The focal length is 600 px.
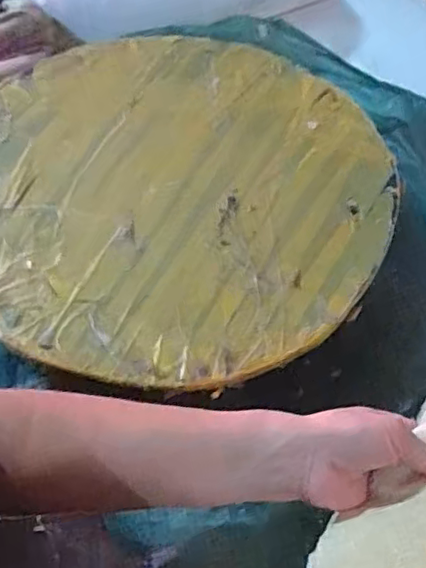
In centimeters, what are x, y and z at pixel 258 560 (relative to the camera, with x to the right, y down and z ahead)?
(3.4, 20.6, 43.0)

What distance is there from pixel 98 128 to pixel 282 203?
199 millimetres

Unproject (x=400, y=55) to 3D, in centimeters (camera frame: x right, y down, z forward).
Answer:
(27.7, -33.1, 88.7)

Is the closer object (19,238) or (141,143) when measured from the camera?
(19,238)

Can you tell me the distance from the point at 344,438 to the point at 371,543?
0.067 m

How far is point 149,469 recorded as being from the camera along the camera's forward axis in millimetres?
372

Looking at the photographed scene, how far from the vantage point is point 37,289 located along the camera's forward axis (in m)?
0.517

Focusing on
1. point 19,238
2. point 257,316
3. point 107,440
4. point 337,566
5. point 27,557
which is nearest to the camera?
point 27,557

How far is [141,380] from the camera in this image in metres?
0.470

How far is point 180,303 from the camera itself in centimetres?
50.6

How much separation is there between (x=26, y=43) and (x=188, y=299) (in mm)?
595

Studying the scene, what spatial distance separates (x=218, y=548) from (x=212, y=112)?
16.34 inches

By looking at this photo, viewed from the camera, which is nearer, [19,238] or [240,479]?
[240,479]

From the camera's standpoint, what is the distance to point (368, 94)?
29.40 inches

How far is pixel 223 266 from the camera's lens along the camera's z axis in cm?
52.3

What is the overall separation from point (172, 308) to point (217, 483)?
0.173 m

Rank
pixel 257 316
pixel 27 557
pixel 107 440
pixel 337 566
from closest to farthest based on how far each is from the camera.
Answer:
pixel 27 557 < pixel 337 566 < pixel 107 440 < pixel 257 316

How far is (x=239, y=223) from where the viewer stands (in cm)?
54.6

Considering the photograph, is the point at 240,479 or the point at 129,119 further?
the point at 129,119

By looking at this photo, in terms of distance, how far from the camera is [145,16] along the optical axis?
0.963 m

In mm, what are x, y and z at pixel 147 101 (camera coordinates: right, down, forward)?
(-62, -181, 642)

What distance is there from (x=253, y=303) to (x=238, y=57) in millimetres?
312

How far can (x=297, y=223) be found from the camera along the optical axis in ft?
1.792
